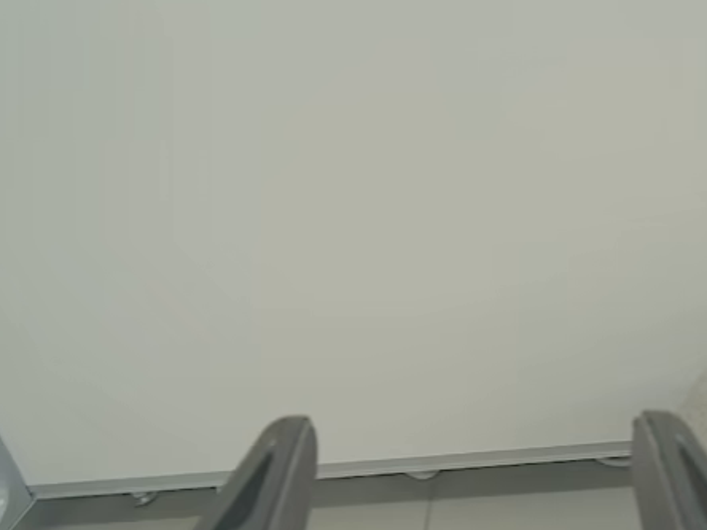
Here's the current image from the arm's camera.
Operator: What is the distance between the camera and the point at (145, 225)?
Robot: Somewhere near 810 mm.
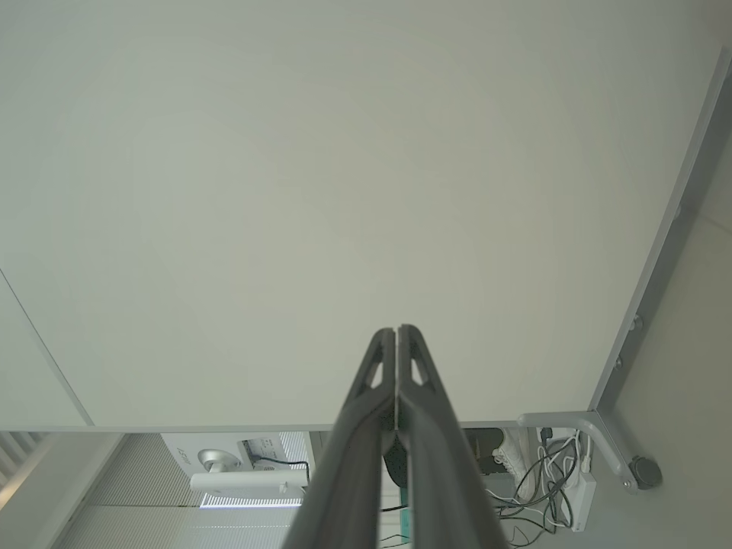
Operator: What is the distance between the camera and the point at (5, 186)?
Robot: Somewhere near 623 mm.
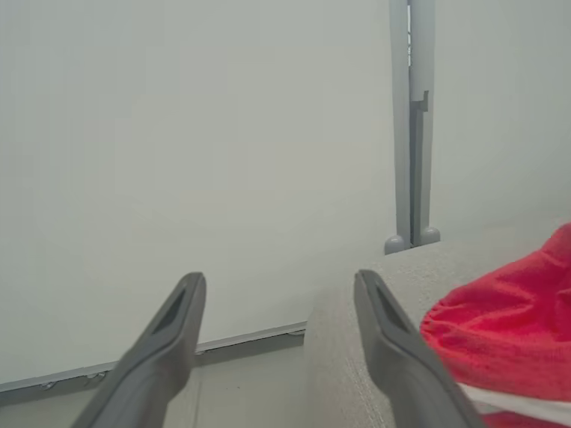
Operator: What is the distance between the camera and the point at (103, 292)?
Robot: Somewhere near 701 mm.
